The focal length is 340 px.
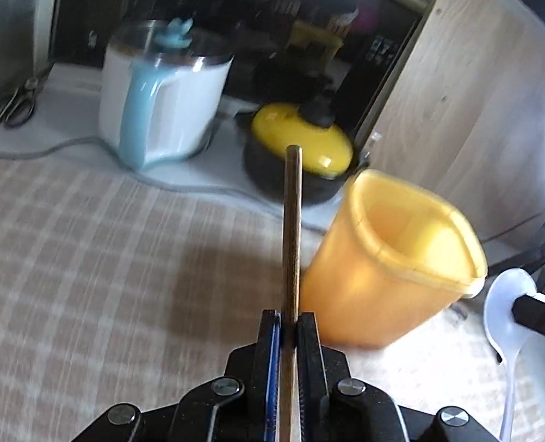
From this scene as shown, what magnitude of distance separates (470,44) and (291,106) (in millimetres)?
302

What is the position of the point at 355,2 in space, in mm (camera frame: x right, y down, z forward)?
(130, -359, 450)

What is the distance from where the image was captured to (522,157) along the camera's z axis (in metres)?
0.516

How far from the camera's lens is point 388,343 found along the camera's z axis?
1.080 feet

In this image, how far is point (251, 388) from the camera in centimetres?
8.1

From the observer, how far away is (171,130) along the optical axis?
0.386 meters

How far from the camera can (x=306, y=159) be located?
39.6 cm

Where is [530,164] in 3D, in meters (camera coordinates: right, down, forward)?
(0.516, -0.123, 0.524)

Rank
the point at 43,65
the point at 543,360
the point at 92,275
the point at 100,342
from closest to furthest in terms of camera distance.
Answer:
1. the point at 100,342
2. the point at 92,275
3. the point at 543,360
4. the point at 43,65

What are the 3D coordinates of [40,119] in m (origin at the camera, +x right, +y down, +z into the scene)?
(-0.354, -0.159, 0.406)

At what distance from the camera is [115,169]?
1.269 ft

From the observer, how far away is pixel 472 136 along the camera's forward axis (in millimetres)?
493

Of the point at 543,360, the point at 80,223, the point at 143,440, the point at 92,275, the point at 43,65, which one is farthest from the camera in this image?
the point at 43,65

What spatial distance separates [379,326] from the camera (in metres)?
0.291

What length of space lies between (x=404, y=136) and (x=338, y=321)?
0.342 meters

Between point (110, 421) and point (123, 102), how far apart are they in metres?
0.347

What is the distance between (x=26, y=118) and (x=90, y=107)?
0.360 ft

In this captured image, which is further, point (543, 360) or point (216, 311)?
point (543, 360)

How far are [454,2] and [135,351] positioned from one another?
0.583m

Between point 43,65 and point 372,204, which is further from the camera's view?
point 43,65

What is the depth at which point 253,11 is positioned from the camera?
0.468 metres

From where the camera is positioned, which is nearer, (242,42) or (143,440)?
(143,440)

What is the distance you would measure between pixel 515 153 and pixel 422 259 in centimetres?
39.1
